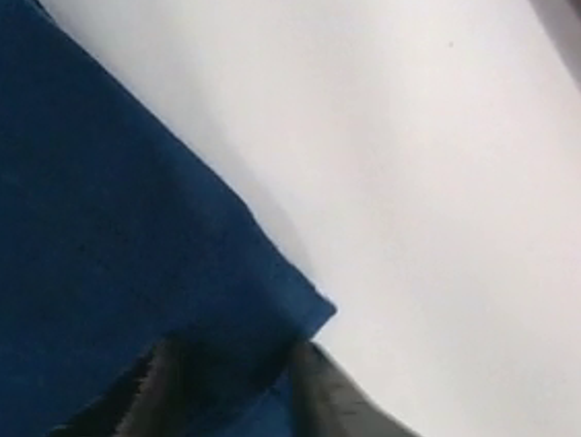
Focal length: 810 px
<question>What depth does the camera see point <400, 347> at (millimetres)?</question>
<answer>165 mm.</answer>
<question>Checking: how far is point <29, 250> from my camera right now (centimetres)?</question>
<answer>14.4 cm.</answer>
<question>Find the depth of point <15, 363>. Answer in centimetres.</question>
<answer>14.8 cm.</answer>
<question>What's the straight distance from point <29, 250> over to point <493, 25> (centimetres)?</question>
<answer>9.4 cm.</answer>
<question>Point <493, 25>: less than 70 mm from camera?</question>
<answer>Nope.</answer>
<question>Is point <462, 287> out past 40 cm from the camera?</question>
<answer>Nope.</answer>
